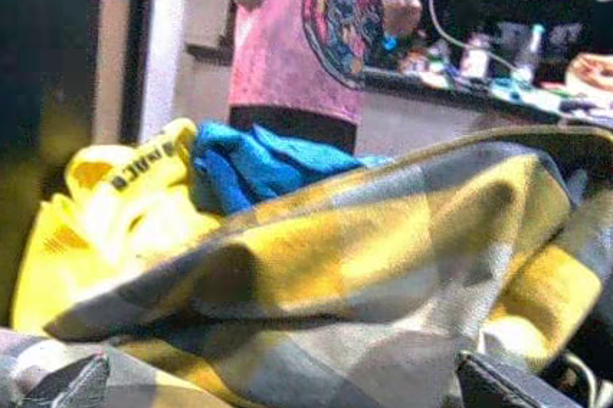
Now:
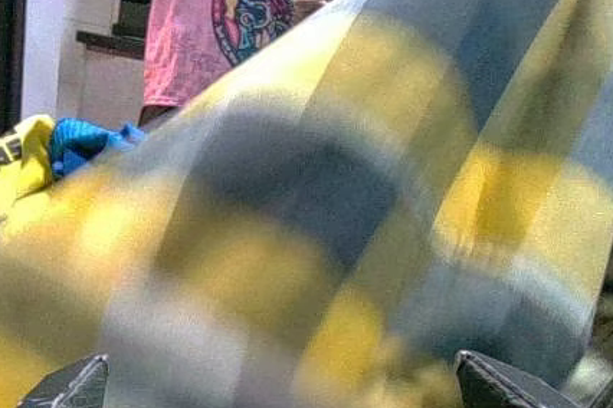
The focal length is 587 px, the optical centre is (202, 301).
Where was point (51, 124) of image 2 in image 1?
[193, 128]
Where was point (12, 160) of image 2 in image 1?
[164, 156]
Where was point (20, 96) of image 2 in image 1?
[143, 105]
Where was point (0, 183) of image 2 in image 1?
[154, 176]
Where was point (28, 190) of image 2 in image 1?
[174, 182]
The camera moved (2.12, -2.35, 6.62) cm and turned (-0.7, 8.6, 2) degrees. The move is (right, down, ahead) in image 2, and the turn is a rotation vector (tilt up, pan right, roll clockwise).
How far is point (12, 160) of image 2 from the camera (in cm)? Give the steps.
In image 1: (164, 156)
Lens distortion: small
With the camera's turn undone = (164, 156) rotated by (0.7, -8.6, -2) degrees = (68, 148)
Disparity in x = 68 - 12 = 56 px
Pixels from centre = 68 - 202 = -134 px
Depth = (focal length · move right - pixels from centre · move ahead) / disparity = (587 · 2.12 - (-134) · 6.62) / 56 = (1244.44 - (-887.08)) / 56 = 2131.52 / 56 = 38.1 cm
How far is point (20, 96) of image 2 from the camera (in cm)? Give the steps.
In image 1: (143, 105)
Lens distortion: small
With the camera's turn undone = (143, 105) rotated by (0.7, -8.6, -2) degrees = (44, 95)
Disparity in x = 44 - 20 = 24 px
Pixels from centre = 44 - 202 = -158 px
Depth = (focal length · move right - pixels from centre · move ahead) / disparity = (587 · 2.12 - (-158) · 6.62) / 24 = (1244.44 - (-1045.96)) / 24 = 2290.4 / 24 = 95.4 cm
